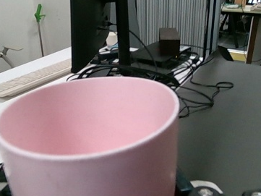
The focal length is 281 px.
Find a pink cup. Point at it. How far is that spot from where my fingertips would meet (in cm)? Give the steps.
Where the fingertips would meet: at (105, 175), depth ≈ 16.4 cm
Pink cup: at (89, 160), depth ≈ 8.0 cm
Ahead = object depth - fingertip depth = 8.0 - 16.4 = -8.4 cm
Right of the fingertips ≈ 0.1 cm
Down from the fingertips ≈ -3.6 cm
Total distance = sqrt(ahead^2 + right^2 + down^2) = sqrt((-8.4)^2 + 0.1^2 + (-3.6)^2) = 9.1 cm
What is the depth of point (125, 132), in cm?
14.4
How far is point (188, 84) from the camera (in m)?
0.991
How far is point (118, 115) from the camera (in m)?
0.144
